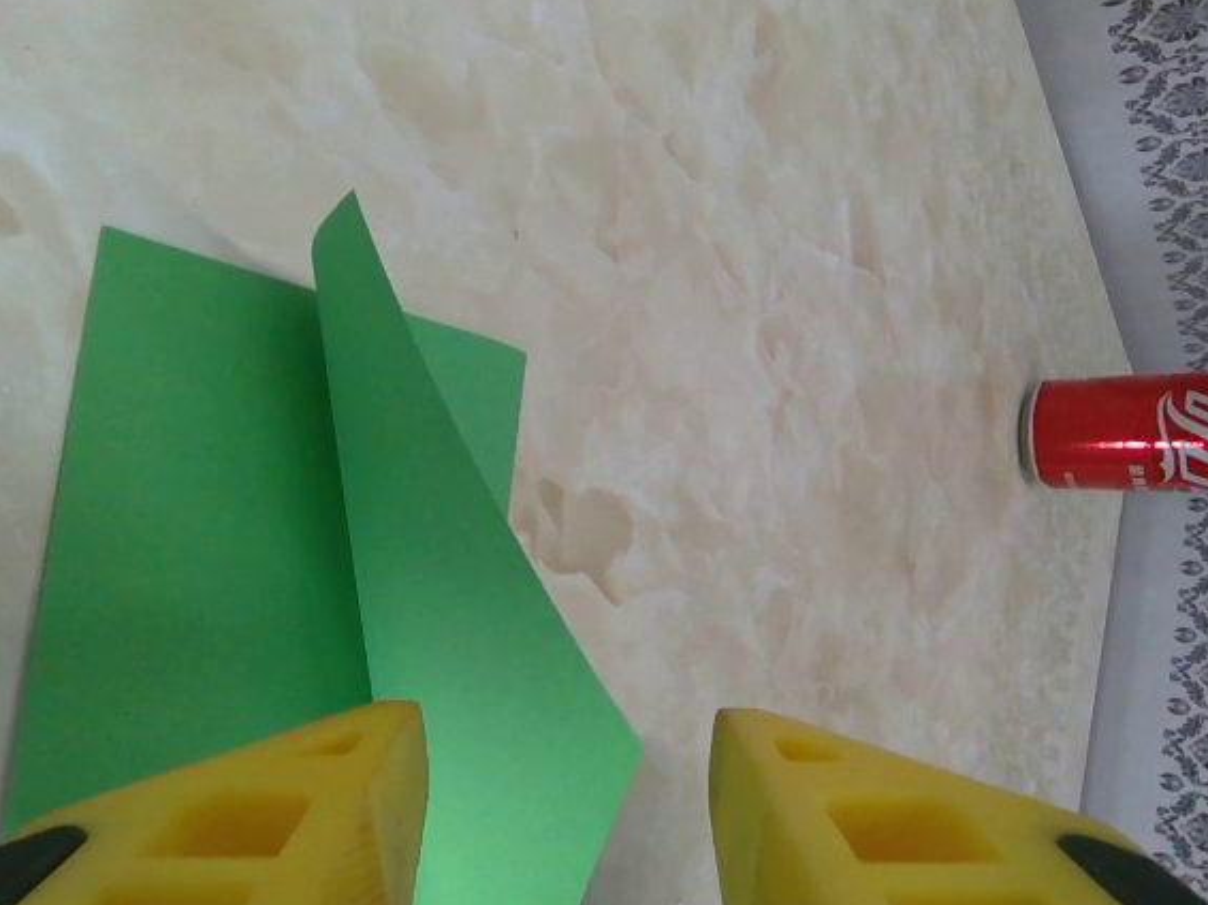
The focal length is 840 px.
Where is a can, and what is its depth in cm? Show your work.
Pixel: (1142, 436)
Edges: (1138, 376), (1138, 489)
Size in the image = 489 - 376 = 113 px
Physical size ≈ 6.2 cm
Depth = focal length * physical size / size in the image = 840 * 6.2 / 113 = 46.1 cm
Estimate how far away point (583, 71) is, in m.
0.22
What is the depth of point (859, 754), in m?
0.08
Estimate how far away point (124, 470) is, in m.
0.14
